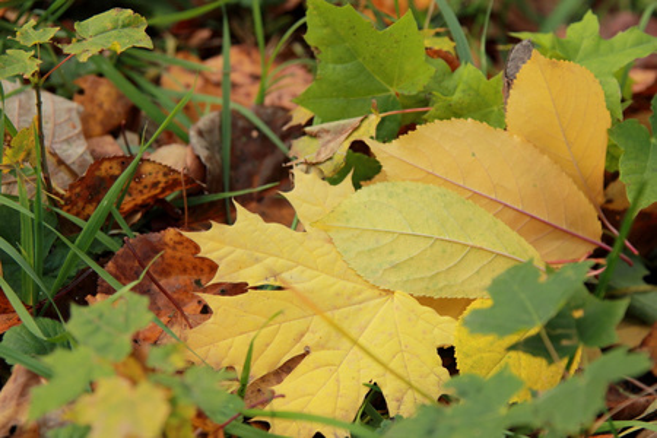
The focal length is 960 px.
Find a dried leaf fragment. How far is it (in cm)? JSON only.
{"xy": [137, 191], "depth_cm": 38.4}
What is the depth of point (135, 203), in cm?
38.8
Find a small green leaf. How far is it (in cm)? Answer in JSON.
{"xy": [526, 298], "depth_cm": 27.4}
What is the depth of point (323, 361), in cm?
33.2
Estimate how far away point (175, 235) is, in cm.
36.8
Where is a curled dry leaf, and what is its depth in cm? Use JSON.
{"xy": [170, 278], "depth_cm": 36.8}
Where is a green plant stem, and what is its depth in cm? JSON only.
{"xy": [227, 113], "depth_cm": 43.2}
